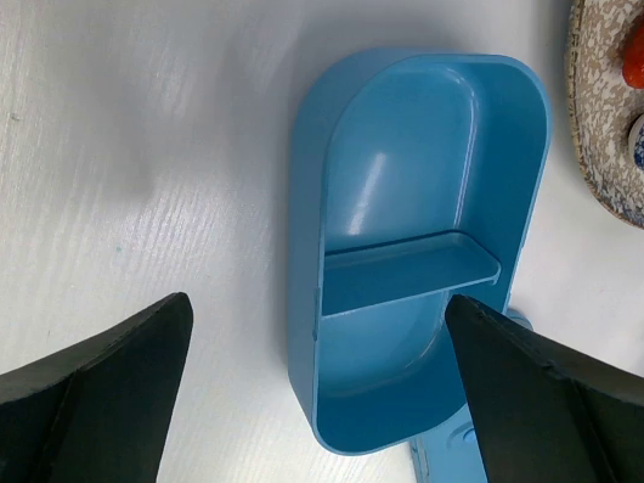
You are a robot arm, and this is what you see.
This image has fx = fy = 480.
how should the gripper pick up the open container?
Pinch one side wall gently from above and keep it level so the thin wall doesn't flex.
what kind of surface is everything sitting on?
a pale, light-coloured tabletop
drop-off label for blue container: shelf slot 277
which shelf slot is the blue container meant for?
slot 277
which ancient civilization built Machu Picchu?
the Inca
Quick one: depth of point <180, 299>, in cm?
14.2 cm.
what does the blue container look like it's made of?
smooth plastic
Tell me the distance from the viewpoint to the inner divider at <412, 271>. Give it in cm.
22.3 cm.
